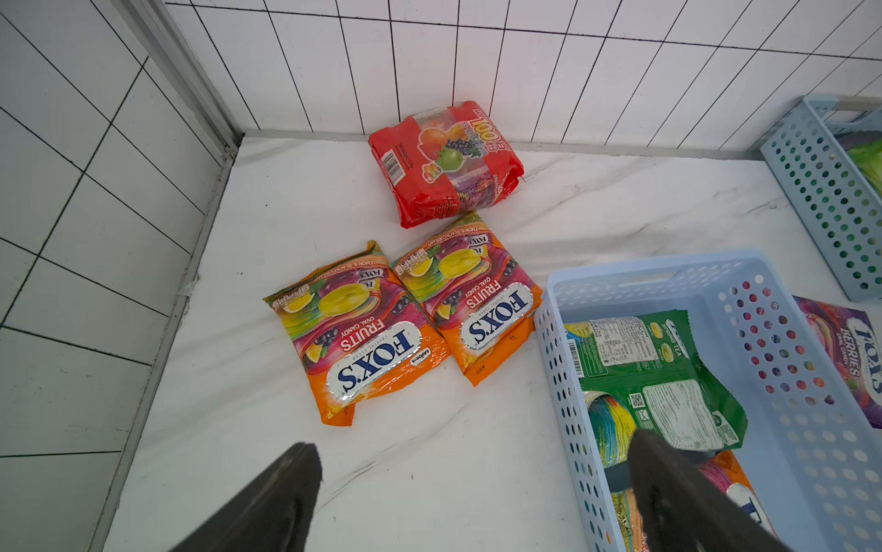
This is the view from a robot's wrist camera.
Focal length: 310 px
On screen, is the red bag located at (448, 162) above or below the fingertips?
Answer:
above
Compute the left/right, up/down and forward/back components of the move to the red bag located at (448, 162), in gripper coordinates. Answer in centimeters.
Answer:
left by 0.6, then up by 3.5, then forward by 32.9
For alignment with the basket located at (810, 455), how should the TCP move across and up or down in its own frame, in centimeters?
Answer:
right by 34.2, then down by 18.9
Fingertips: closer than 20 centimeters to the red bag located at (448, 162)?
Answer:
nope
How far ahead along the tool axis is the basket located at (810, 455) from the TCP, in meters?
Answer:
0.129
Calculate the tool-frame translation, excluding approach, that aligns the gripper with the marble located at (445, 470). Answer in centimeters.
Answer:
left by 0.8, then down by 20.0
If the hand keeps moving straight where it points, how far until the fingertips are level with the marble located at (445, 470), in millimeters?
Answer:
124
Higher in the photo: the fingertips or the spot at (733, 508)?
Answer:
the fingertips
